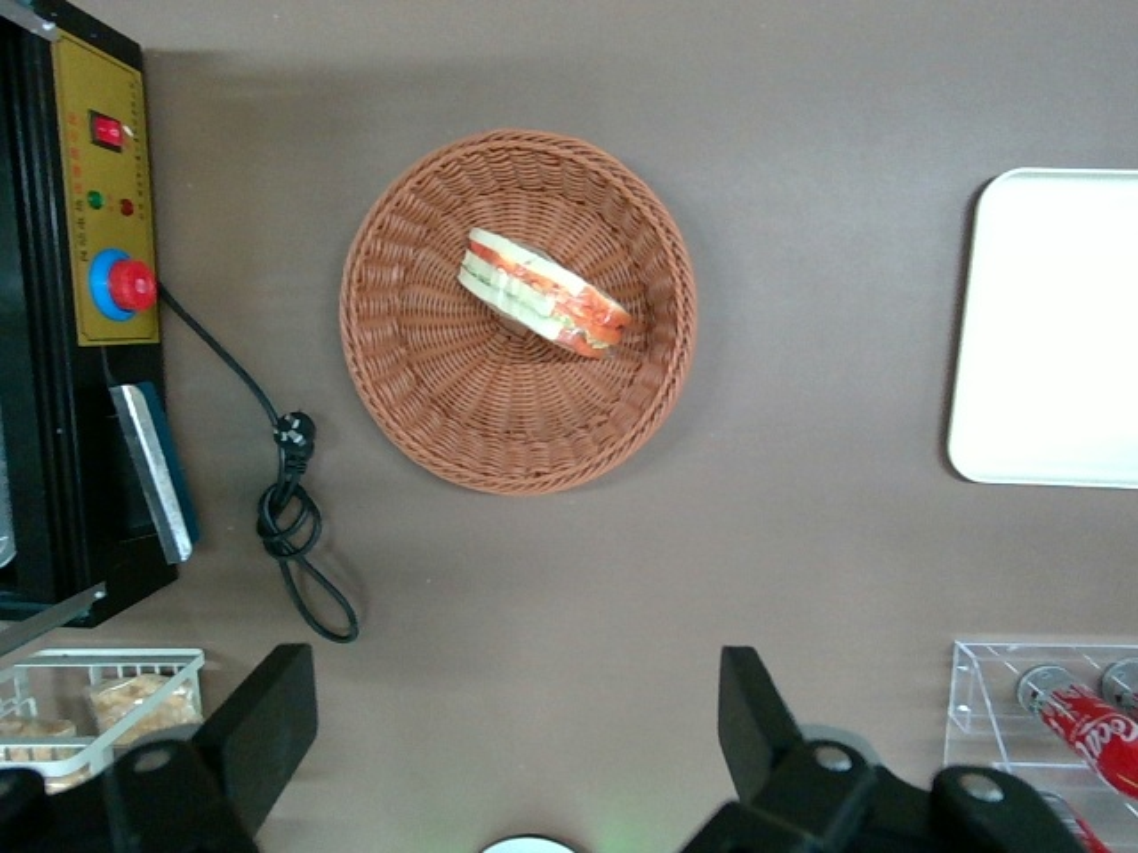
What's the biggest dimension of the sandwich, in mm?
145
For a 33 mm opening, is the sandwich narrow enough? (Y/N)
N
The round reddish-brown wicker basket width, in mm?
293
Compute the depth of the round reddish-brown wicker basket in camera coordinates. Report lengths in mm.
616
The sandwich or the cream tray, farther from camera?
cream tray
